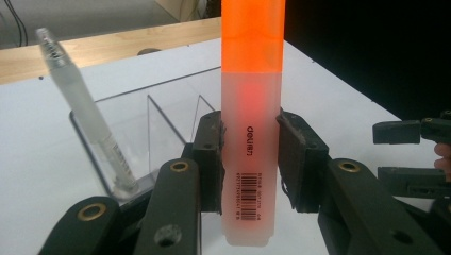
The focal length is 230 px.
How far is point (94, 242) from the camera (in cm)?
4.9
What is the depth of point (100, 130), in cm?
11.8
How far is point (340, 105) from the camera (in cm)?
36.1
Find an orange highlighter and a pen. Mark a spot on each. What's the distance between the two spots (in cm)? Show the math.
Orange highlighter: at (241, 81), depth ≈ 9.2 cm
Pen: at (65, 71), depth ≈ 10.2 cm
Difference across the image ≈ 7.8 cm
Depth difference = 10.2 - 9.2 = 1.0 cm
Straight-line distance = √(difference across the image² + depth difference²) = √(7.8² + 1.0²) = 7.9 cm
